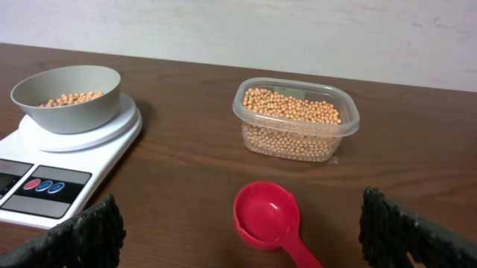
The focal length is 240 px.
closer to TCP (the scale seen at [57, 166]/the red scoop seen at [265, 208]) ... The red scoop
the bowl seen at [73, 118] distance from lens ... 0.278 m
lateral correction for the bowl seen at [73, 118] ... Left
